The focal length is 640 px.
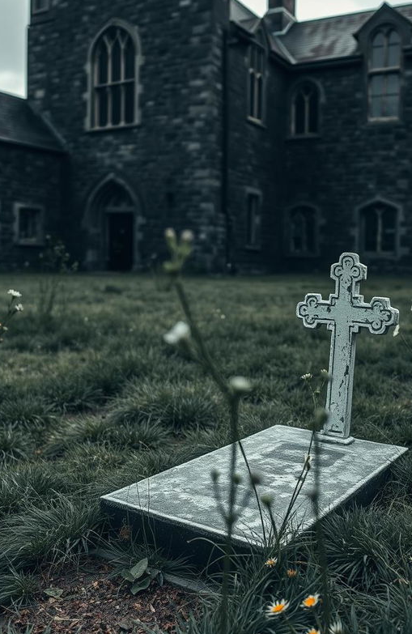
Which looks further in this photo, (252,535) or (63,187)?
(63,187)

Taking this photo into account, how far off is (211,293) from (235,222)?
8.01 m

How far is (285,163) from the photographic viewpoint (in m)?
21.9

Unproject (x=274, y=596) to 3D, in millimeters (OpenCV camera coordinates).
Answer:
(228, 925, 2148)

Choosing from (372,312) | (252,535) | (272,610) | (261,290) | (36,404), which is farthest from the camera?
(261,290)

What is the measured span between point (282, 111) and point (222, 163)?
448 centimetres

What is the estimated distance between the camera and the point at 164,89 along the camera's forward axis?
61.4 feet

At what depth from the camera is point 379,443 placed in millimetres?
3561

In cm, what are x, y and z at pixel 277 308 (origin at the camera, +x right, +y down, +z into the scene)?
(105, -13, 943)

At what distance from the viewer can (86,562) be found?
8.60 ft

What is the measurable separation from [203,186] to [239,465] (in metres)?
15.6

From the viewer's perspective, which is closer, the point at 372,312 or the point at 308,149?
the point at 372,312

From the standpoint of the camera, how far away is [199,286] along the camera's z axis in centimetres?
1360

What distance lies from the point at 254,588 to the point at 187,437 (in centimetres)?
173

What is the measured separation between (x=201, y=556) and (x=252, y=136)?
61.2 ft

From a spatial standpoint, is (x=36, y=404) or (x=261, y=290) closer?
(x=36, y=404)

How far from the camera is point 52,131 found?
21.4 metres

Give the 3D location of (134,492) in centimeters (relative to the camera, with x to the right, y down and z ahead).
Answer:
(-31, 76, 283)

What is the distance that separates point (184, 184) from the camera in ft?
61.0

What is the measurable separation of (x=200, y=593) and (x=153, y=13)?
19.2 m

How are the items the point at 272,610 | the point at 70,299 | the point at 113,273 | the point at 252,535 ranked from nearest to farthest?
the point at 272,610, the point at 252,535, the point at 70,299, the point at 113,273

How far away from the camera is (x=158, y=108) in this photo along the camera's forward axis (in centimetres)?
1892

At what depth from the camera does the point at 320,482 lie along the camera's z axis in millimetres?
2918
